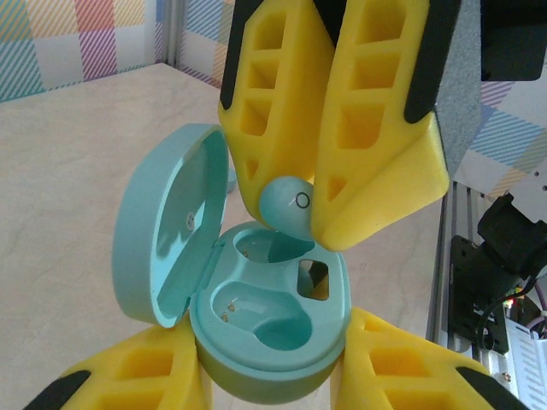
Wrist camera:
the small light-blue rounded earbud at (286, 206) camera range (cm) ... 8.6
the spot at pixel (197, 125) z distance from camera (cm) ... 8.6
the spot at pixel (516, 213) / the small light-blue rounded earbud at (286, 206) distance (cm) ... 40.8
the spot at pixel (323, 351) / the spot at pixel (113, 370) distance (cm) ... 4.1
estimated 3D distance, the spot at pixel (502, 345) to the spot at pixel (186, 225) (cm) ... 46.1
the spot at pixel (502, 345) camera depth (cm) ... 40.1
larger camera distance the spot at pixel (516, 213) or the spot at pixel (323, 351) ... spot at pixel (516, 213)
